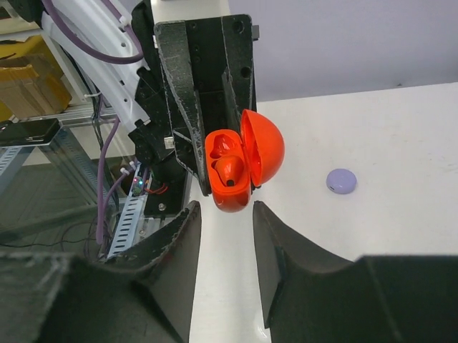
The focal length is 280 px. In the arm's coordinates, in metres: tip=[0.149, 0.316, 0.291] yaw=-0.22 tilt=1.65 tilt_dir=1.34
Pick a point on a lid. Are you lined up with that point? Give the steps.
Lid: pixel (261, 137)
Spot straight below the gripper: (227, 206)
Error right in the picture ≈ 0.021 m
Error up in the picture ≈ 0.013 m
Picture right, in the arm's axes = (cos(yaw), sin(yaw)) = (cos(-0.22), sin(-0.22)) = (0.976, -0.218)
Picture up, in the arm's axes = (-sin(yaw), cos(yaw)) = (0.218, 0.976)
Move = error right * picture right + error up * picture up = 0.021 * (0.976, -0.218) + 0.013 * (0.218, 0.976) = (0.023, 0.008) m
Goal = tip + move = (0.149, 0.316) + (0.023, 0.008) = (0.172, 0.324) m
Distance to move = sqrt(0.023^2 + 0.008^2) = 0.024 m
Lined up (within 0.02 m)? 0.024 >= 0.02, so no
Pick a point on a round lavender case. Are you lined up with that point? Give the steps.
Round lavender case: pixel (340, 180)
Spot straight below the gripper: (227, 206)
Error right in the picture ≈ 0.160 m
Error up in the picture ≈ 0.232 m
Picture right, in the arm's axes = (cos(yaw), sin(yaw)) = (cos(-0.22), sin(-0.22)) = (0.976, -0.218)
Picture up, in the arm's axes = (-sin(yaw), cos(yaw)) = (0.218, 0.976)
Move = error right * picture right + error up * picture up = 0.160 * (0.976, -0.218) + 0.232 * (0.218, 0.976) = (0.207, 0.192) m
Goal = tip + move = (0.149, 0.316) + (0.207, 0.192) = (0.356, 0.508) m
Distance to move = sqrt(0.207^2 + 0.192^2) = 0.282 m
Lined up (within 0.02 m)? 0.282 >= 0.02, so no
